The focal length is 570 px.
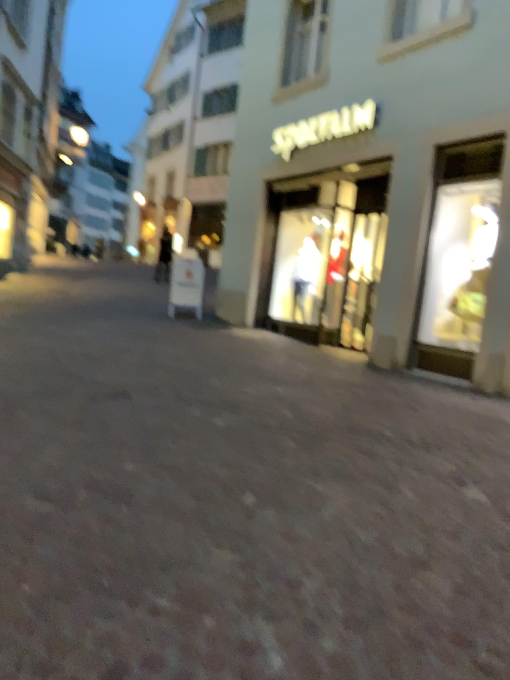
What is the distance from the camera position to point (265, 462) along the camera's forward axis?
11.2ft

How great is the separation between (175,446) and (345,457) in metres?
1.07

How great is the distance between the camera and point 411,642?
1885 mm

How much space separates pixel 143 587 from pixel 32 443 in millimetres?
1767

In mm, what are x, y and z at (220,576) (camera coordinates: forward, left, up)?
(2211, 130, -947)

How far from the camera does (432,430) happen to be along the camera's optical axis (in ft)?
13.6

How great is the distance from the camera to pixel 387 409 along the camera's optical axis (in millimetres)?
4629

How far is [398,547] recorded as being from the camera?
2.50m

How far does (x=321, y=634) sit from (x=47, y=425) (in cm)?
262

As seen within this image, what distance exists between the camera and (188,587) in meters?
2.13

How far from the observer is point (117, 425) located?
3.94 meters

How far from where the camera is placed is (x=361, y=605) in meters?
2.07

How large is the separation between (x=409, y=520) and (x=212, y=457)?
1243mm

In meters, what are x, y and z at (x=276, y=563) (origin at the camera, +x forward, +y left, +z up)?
(2.32, -0.09, -0.94)

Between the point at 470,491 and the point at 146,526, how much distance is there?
5.70 ft

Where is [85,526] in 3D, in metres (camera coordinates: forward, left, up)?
(2.57, 0.76, -0.87)

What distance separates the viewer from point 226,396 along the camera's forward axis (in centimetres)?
471
